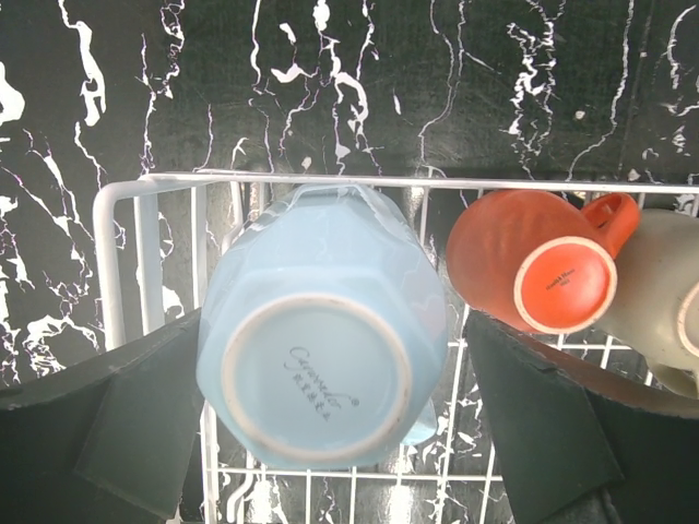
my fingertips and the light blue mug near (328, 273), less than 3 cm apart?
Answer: no
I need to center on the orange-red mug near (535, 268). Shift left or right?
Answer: right
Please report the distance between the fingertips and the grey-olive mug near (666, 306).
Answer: 12.5 cm
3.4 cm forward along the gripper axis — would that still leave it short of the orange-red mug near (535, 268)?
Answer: no
